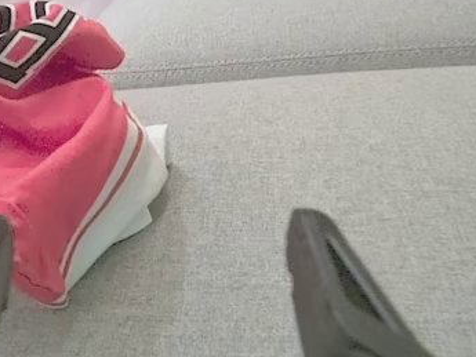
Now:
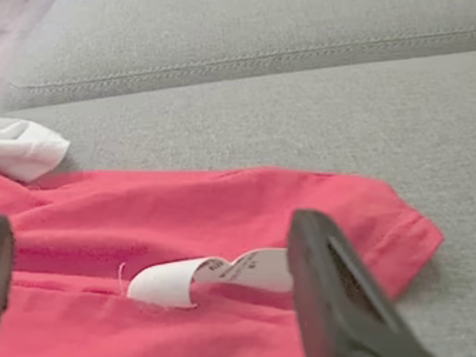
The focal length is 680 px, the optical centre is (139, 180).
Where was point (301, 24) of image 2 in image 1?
[370, 25]
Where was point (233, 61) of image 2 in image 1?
[299, 58]
